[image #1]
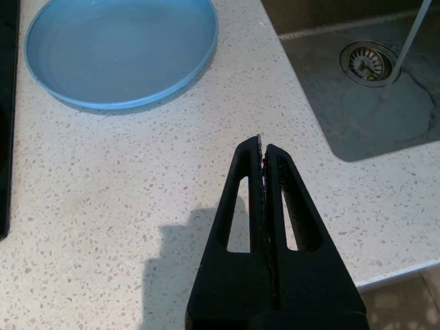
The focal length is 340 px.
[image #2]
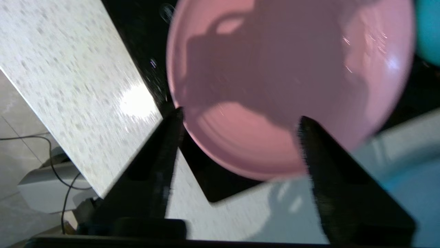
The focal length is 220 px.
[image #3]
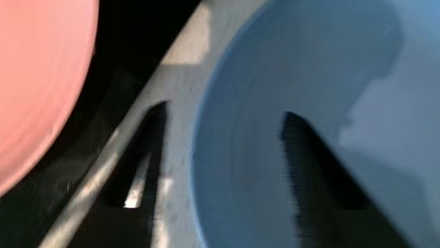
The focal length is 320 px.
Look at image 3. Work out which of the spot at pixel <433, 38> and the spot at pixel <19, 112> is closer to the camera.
spot at pixel <19, 112>
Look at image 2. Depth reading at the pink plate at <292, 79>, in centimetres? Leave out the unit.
20.4
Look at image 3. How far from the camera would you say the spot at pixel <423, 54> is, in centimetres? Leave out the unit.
17.8
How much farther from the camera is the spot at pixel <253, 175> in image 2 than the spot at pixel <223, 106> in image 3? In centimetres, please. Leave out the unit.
5.0
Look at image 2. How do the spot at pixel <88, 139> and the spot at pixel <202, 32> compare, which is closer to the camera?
spot at pixel <202, 32>
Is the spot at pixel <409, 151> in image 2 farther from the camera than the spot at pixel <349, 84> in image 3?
Yep
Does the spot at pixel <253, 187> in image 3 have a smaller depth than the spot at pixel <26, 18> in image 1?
Yep
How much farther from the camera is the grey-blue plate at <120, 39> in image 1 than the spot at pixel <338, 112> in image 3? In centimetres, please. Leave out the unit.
20.3
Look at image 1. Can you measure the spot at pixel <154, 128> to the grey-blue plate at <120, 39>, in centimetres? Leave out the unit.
12.3
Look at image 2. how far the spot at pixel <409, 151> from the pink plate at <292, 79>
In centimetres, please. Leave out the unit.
19.3
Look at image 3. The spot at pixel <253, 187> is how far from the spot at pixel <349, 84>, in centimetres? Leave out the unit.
7.5
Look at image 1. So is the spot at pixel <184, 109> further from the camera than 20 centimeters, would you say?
Yep
